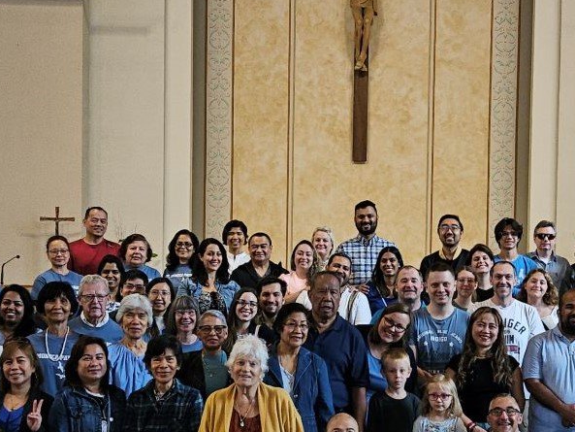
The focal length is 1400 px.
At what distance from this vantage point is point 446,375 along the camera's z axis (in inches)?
231

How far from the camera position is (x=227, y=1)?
10.7 m

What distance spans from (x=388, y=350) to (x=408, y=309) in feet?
1.64

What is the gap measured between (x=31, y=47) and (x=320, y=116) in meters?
2.23

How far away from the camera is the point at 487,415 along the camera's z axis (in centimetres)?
581

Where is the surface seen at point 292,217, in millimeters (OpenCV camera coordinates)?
(38, 15, 10724)

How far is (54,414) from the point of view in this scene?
17.7ft

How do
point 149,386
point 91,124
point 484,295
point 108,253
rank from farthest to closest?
point 91,124 > point 108,253 > point 484,295 > point 149,386

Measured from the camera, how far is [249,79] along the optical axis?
10.8 metres

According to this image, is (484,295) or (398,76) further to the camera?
(398,76)

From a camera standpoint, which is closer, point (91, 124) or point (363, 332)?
point (363, 332)

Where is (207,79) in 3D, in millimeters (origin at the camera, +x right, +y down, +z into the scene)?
(-608, -1048, 10787)

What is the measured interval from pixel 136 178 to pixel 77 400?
517cm

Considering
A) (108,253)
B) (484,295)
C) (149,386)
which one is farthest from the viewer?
(108,253)

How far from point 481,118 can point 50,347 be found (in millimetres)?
5555

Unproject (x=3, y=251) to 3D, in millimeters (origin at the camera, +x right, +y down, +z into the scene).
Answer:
(-2100, 266, 10452)

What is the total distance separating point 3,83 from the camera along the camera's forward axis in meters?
10.5

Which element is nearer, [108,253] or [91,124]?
[108,253]

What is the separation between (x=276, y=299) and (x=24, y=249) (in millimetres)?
4653

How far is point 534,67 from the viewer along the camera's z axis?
1041 cm

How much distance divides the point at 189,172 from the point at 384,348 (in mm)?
4748

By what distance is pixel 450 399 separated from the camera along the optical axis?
18.2ft

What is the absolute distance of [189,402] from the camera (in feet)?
17.9
